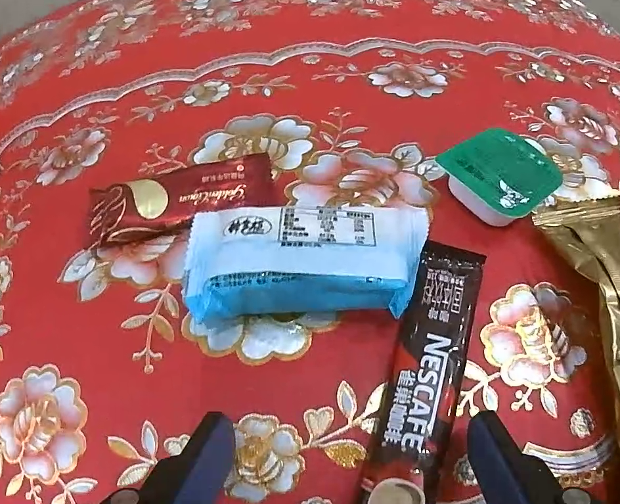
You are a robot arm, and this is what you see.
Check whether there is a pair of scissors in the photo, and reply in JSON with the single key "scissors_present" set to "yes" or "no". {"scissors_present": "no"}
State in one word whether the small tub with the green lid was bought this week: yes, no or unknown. Unknown
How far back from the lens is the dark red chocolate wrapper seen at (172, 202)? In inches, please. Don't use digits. Six inches
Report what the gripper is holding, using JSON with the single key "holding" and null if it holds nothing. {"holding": null}
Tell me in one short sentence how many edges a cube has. A cube has twelve edges.
